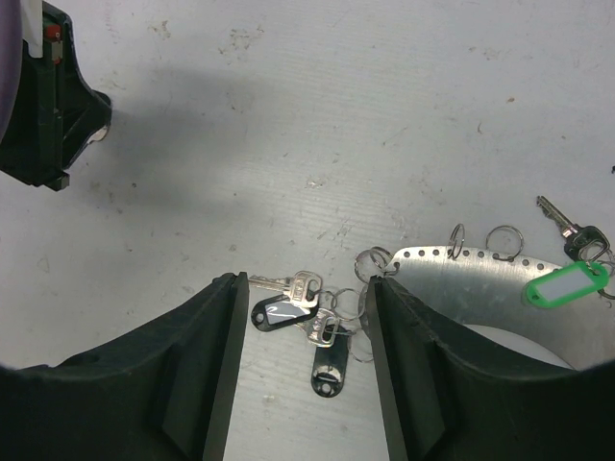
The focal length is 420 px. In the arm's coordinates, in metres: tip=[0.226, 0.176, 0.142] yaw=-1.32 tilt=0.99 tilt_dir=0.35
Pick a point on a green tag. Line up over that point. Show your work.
Green tag: pixel (564, 285)
Spot straight below the gripper: (341, 278)
Gap right in the image: about 0.139 m
Gap up in the image: about -0.005 m
Image right, in the arm's axes = (cos(yaw), sin(yaw)) = (cos(-1.32), sin(-1.32)) = (0.248, -0.969)
Image up, in the arm's axes = (-sin(yaw), cos(yaw)) = (0.969, 0.248)
Move = gap right * image right + gap up * image up = 0.139 * (0.248, -0.969) + (-0.005) * (0.969, 0.248) = (0.030, -0.136) m
New position = tip + move = (0.226, 0.176) + (0.030, -0.136) = (0.256, 0.040) m
Distance to move = sqrt(0.030^2 + (-0.136)^2) = 0.139 m
Lined up already (within 0.02 m)? 0.139 >= 0.02, so no
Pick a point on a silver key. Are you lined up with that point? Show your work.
Silver key: pixel (292, 285)
Spot straight below the gripper: (341, 278)
Gap right in the image: about -0.034 m
Gap up in the image: about -0.005 m
Image right, in the arm's axes = (cos(yaw), sin(yaw)) = (cos(-1.32), sin(-1.32)) = (0.248, -0.969)
Image up, in the arm's axes = (-sin(yaw), cos(yaw)) = (0.969, 0.248)
Move = gap right * image right + gap up * image up = -0.034 * (0.248, -0.969) + (-0.005) * (0.969, 0.248) = (-0.013, 0.032) m
New position = tip + move = (0.226, 0.176) + (-0.013, 0.032) = (0.213, 0.208) m
Distance to move = sqrt((-0.013)^2 + 0.032^2) = 0.035 m
Lined up (within 0.02 m)? 0.035 >= 0.02, so no
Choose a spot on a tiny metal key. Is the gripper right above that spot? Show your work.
Tiny metal key: pixel (581, 235)
Spot straight below the gripper: (341, 278)
Gap right in the image: about 0.156 m
Gap up in the image: about 0.027 m
Image right, in the arm's axes = (cos(yaw), sin(yaw)) = (cos(-1.32), sin(-1.32)) = (0.248, -0.969)
Image up, in the arm's axes = (-sin(yaw), cos(yaw)) = (0.969, 0.248)
Move = gap right * image right + gap up * image up = 0.156 * (0.248, -0.969) + 0.027 * (0.969, 0.248) = (0.065, -0.144) m
New position = tip + move = (0.226, 0.176) + (0.065, -0.144) = (0.291, 0.032) m
Distance to move = sqrt(0.065^2 + (-0.144)^2) = 0.158 m
Lined up (within 0.02 m)? 0.158 >= 0.02, so no
